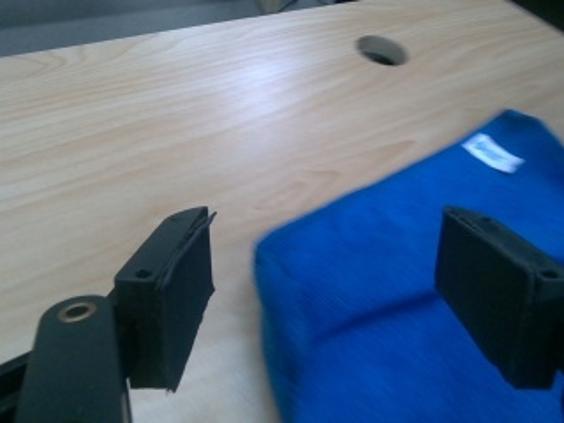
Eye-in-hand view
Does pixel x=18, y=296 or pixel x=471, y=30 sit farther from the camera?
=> pixel x=471, y=30
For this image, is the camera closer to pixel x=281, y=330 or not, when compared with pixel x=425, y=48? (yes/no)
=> yes
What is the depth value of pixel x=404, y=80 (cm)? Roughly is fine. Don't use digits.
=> thirty-two centimetres
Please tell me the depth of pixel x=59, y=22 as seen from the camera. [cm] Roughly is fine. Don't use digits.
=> one hundred twenty-six centimetres
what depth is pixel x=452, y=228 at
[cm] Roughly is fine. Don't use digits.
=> nine centimetres
